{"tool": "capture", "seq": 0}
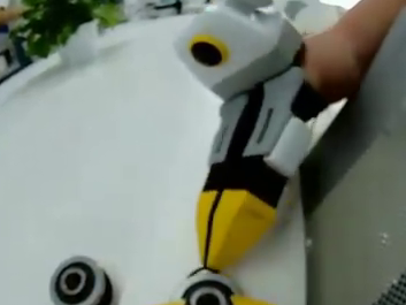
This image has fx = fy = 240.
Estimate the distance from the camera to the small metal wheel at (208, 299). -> 11.7 cm.
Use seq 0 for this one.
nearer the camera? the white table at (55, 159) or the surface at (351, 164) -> The surface at (351, 164).
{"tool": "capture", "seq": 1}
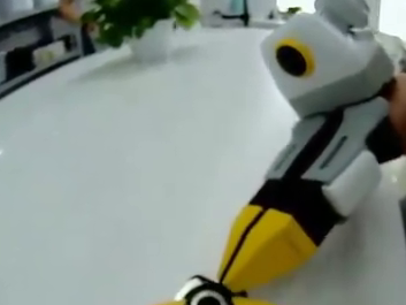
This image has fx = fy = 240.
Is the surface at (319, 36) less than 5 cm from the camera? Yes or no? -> No.
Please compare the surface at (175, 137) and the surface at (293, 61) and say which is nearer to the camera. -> The surface at (293, 61).
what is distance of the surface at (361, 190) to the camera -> 9.8 cm.
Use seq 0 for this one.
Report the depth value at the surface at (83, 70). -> 59.7 cm.
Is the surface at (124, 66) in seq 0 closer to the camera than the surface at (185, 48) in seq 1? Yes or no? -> Yes.
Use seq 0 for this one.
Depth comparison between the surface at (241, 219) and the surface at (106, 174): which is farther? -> The surface at (106, 174).
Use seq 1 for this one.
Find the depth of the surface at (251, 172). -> 23.3 cm.
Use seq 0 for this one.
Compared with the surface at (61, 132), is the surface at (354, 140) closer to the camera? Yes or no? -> Yes.
